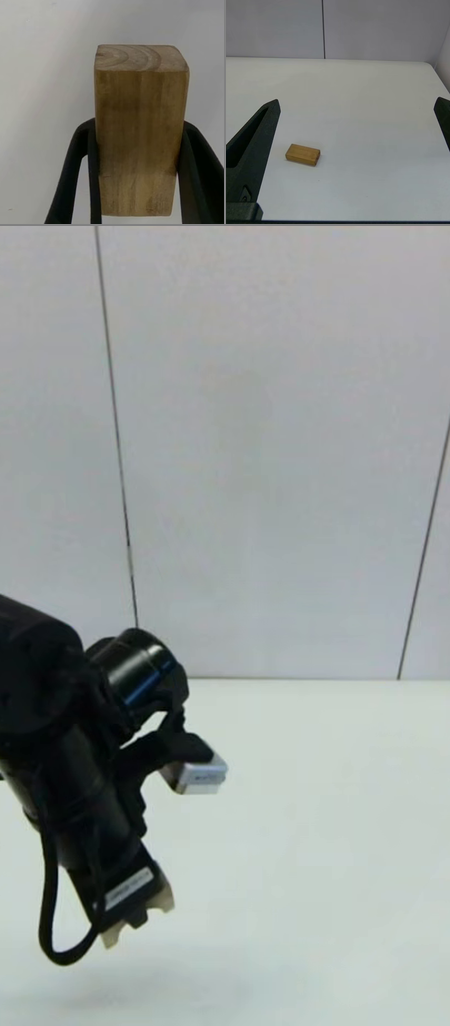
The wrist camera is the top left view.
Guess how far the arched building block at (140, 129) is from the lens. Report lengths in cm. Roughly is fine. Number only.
10
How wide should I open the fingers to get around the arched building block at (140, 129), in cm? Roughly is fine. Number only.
3
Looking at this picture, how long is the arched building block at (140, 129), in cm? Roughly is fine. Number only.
6
